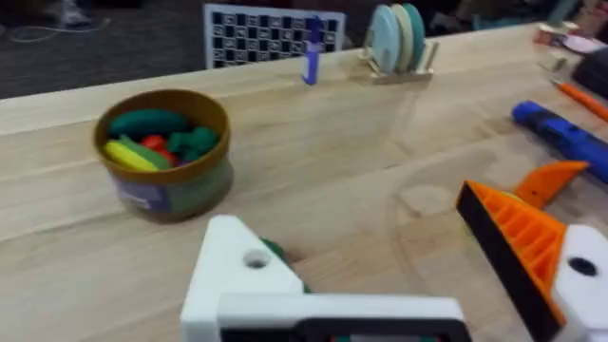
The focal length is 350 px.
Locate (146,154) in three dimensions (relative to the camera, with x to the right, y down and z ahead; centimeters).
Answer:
(-16.3, -2.1, 36.6)

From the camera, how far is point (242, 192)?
450 millimetres

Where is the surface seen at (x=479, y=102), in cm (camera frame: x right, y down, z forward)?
(32.4, -13.2, 63.0)

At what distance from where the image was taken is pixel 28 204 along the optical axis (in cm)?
41.1

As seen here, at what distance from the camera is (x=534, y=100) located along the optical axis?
0.647 m

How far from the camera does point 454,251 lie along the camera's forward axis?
0.415m

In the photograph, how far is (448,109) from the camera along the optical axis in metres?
0.607

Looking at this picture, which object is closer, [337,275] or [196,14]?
[337,275]

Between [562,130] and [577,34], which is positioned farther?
[577,34]

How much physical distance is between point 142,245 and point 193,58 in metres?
2.255

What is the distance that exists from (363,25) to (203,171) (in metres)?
2.685

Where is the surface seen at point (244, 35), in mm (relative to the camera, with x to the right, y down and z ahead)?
(-262, -640, 1594)

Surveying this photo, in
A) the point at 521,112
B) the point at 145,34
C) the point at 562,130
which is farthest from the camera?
the point at 145,34

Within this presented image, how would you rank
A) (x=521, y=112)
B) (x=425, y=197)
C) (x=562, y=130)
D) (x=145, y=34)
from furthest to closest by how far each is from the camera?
(x=145, y=34), (x=521, y=112), (x=562, y=130), (x=425, y=197)

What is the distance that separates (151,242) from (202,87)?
0.305 meters

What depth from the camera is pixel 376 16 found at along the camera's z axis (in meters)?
0.609

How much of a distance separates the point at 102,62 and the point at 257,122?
2.207m

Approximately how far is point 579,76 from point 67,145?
3.028ft

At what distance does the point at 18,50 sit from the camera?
2.265 m

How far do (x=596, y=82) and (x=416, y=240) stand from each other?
0.564 metres

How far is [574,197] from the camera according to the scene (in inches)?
19.33

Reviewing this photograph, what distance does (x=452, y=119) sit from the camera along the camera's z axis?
0.589 meters

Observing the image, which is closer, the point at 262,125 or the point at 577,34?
the point at 262,125
